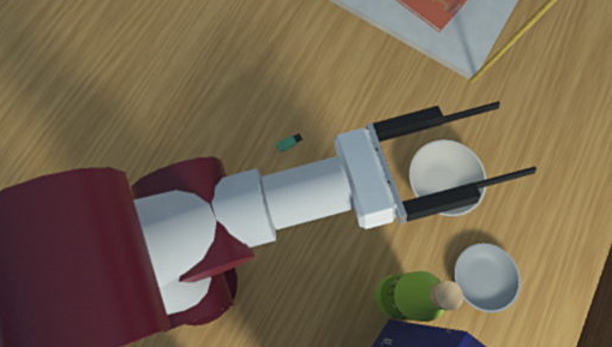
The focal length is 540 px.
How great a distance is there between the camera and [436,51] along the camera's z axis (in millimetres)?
895

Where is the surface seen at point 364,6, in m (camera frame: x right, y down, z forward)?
(0.099, -0.285, 0.902)

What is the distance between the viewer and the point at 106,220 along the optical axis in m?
0.28

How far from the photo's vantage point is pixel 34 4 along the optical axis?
866mm

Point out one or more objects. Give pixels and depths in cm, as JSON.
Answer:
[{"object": "bowl", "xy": [445, 171], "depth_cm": 86.4}, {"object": "bottle", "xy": [417, 295], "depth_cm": 64.8}]

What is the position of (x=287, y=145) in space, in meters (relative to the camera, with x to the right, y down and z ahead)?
(-0.030, -0.044, 0.844)

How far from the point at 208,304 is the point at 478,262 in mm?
434

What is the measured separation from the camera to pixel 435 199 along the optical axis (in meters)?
0.46

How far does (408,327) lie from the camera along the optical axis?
0.69 m

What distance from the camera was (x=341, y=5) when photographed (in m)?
0.91

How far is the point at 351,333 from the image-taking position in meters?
0.80

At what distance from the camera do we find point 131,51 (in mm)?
864
